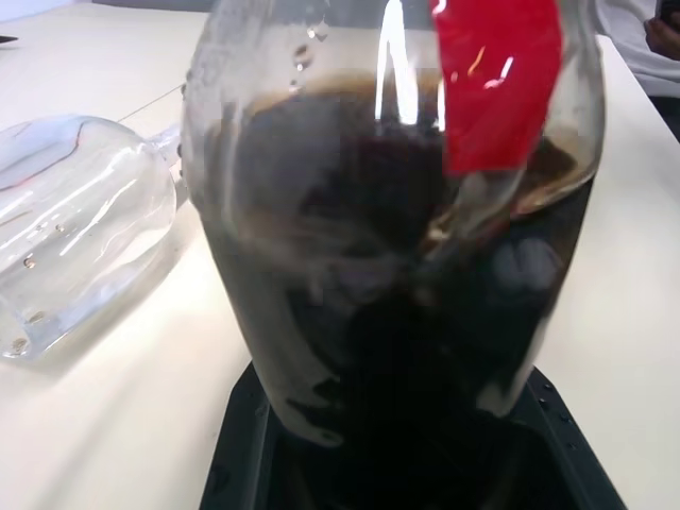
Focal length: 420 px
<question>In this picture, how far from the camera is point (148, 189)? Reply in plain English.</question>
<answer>I'd say 6.6 inches.</answer>
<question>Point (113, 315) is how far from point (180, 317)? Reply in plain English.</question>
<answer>Looks like 1.1 inches.</answer>
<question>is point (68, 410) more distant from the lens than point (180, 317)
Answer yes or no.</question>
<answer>no</answer>
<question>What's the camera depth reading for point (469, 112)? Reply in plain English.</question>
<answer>4.1 inches, roughly.</answer>
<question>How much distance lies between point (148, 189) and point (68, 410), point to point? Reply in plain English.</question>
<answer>Close to 3.3 inches.</answer>
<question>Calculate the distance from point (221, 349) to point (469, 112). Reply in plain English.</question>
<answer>It comes to 4.4 inches.</answer>
